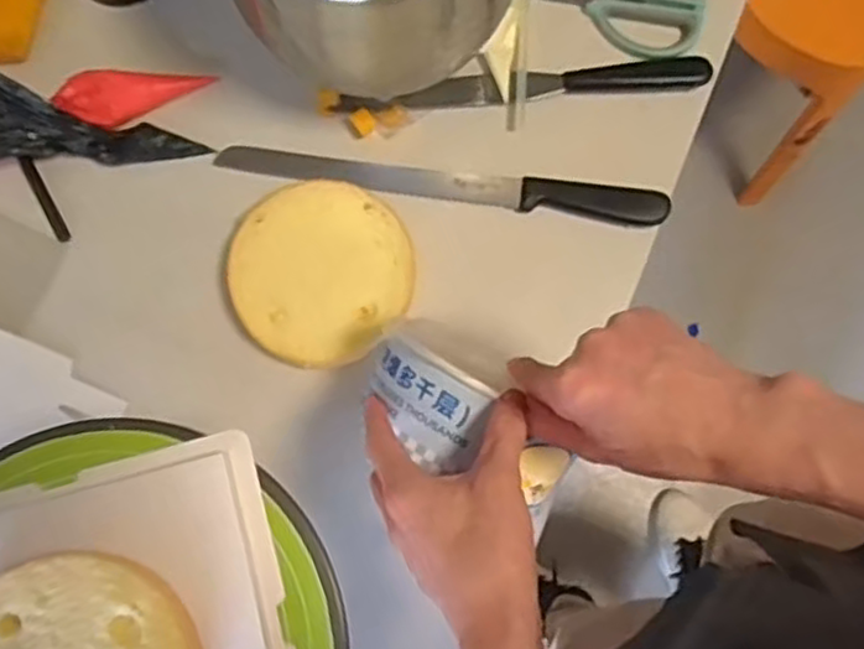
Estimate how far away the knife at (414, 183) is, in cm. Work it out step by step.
Opposite edges: (215, 155), (670, 213)
True size across the view ≈ 37.6 cm
Apparent size = √((670 − 215)² + (213 − 155)²) = 459 px
Focal length ≈ 830 px
Depth = focal length × true size / apparent size = 830 × 37.6 / 459 = 68.0 cm
